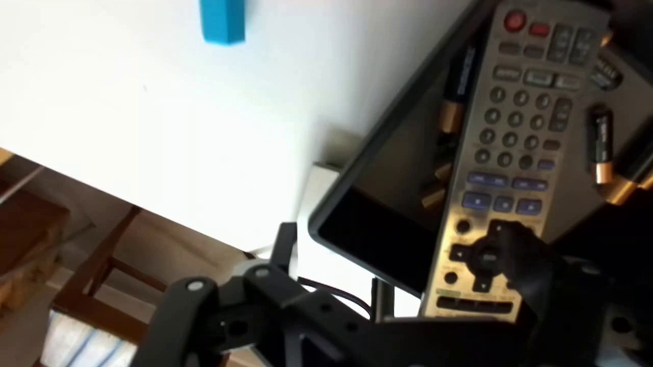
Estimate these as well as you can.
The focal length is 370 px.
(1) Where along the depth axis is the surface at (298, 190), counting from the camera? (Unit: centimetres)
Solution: approximately 27.4 cm
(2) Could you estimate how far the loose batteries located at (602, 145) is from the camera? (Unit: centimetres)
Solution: approximately 18.6 cm
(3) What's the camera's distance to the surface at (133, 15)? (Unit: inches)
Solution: approximately 8.2 in
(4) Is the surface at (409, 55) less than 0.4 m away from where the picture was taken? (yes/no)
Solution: yes
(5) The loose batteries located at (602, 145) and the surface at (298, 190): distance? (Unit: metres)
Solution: approximately 0.183 m
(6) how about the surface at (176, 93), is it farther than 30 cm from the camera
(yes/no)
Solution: no
